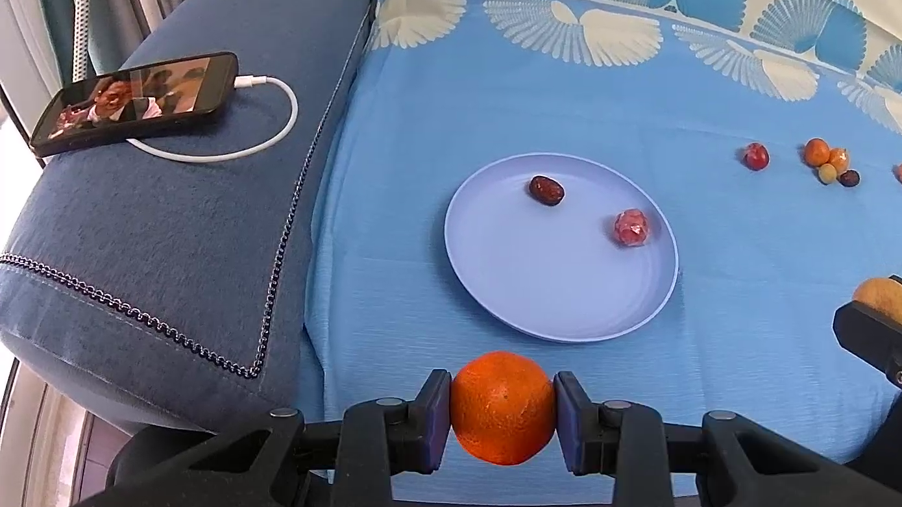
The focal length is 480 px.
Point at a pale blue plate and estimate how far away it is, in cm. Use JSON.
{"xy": [519, 278], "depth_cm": 38.8}
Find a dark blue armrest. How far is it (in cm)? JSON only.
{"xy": [181, 233], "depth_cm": 23.0}
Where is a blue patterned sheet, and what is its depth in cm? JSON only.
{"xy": [713, 247], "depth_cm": 43.3}
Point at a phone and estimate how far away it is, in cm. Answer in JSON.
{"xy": [135, 102], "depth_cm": 23.6}
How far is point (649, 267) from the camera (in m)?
0.40
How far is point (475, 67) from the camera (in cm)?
56.5
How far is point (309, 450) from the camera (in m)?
0.09
